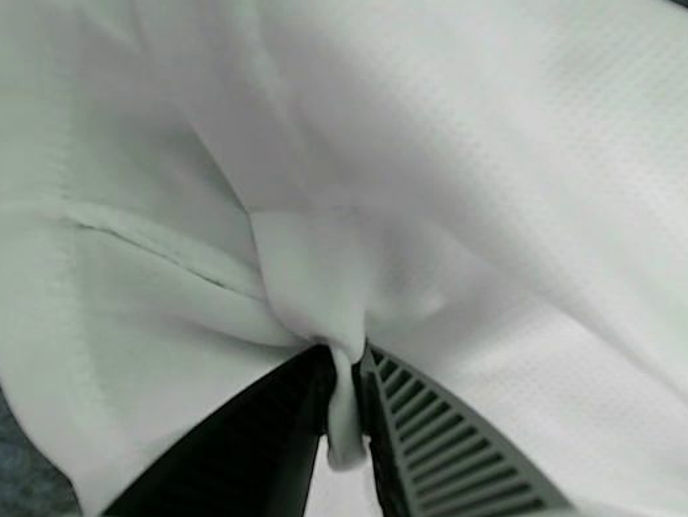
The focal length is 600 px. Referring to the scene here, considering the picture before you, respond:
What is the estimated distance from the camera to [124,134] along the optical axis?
0.130 m

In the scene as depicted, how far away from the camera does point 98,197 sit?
0.132 m

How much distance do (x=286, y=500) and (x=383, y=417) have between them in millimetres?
24

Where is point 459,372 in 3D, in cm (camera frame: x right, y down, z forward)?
(2.8, 2.8, 14.6)

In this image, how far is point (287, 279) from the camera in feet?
0.442

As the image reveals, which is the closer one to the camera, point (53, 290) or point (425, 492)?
point (425, 492)

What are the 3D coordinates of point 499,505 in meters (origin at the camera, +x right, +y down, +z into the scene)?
(0.024, 0.039, 0.093)

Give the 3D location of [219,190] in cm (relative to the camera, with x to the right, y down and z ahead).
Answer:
(-2.8, -1.5, 13.3)

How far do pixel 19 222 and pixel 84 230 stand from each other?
0.013 metres

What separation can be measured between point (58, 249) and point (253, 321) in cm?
4.5

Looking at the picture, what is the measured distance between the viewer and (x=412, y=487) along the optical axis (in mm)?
98

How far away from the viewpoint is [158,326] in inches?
5.51

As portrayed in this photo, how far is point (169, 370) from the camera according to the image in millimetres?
143

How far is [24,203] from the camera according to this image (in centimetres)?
13.0

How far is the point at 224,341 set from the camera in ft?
0.464

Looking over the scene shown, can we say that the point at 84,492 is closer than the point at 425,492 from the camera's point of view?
No

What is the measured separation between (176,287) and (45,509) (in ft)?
0.183

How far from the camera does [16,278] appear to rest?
0.435 feet

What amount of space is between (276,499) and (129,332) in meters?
0.060

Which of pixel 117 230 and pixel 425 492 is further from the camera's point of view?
pixel 117 230
